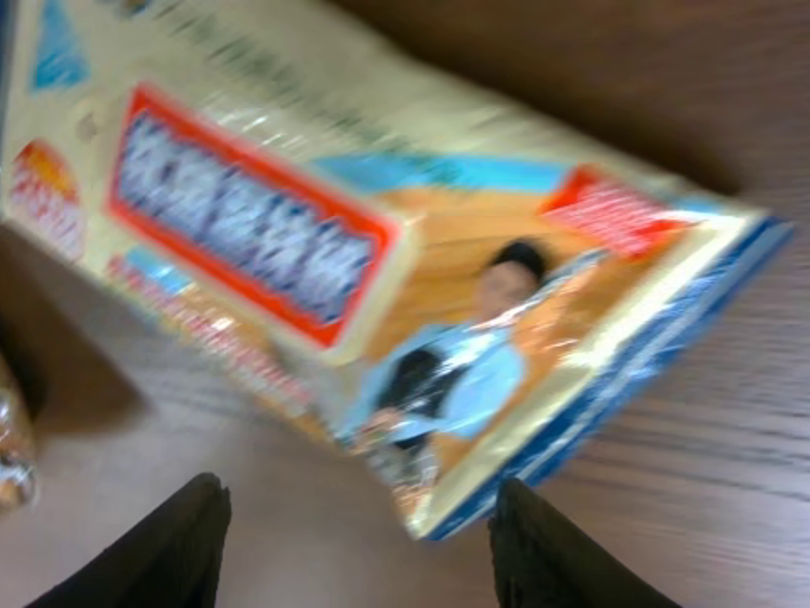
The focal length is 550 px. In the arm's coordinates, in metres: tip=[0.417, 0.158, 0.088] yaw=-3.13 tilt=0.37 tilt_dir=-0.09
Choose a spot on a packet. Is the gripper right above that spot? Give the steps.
Packet: pixel (437, 271)
Where the gripper would land: (442, 346)
Offset right in the image ≈ -0.003 m
Offset up in the image ≈ 0.022 m
Image right, in the arm's axes = (cos(yaw), sin(yaw)) = (cos(-3.13), sin(-3.13)) = (-1.000, -0.012)
Image up, in the arm's axes = (-sin(yaw), cos(yaw)) = (0.012, -1.000)
Move = offset right · image right + offset up · image up = -0.003 · (-1.000, -0.012) + 0.022 · (0.012, -1.000) = (0.003, -0.022) m
Target = tip + move = (0.417, 0.158) + (0.003, -0.022) = (0.420, 0.136) m
Distance to move = √(0.003² + (-0.022)²) = 0.022 m
Lined up (within 0.02 m)? 0.022 ≥ 0.02, so no
